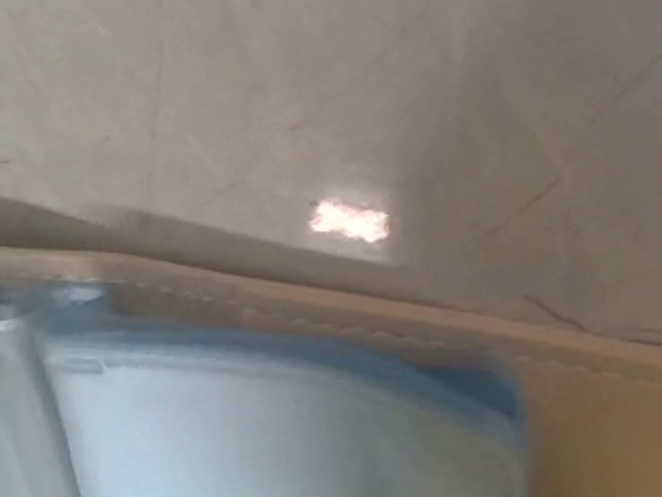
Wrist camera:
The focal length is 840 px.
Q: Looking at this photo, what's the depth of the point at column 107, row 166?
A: Around 3.8 inches.
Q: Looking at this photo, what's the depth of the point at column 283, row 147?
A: Around 3.4 inches.
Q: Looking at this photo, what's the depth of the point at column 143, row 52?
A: Around 3.4 inches.
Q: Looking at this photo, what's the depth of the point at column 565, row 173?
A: Around 3.0 inches.
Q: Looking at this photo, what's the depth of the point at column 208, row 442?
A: Around 3.8 inches.
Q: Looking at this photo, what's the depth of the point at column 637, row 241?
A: Around 3.0 inches.
